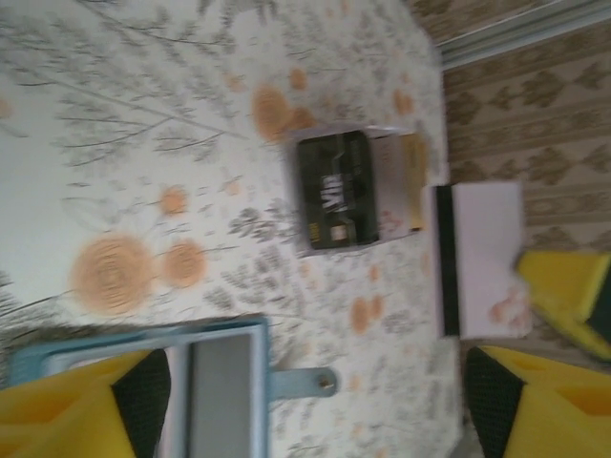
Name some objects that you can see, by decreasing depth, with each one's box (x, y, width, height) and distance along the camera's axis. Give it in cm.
1. black card: [297, 131, 82, 118]; 30.1 cm
2. blue plastic badge holder: [9, 317, 329, 141]; 22.9 cm

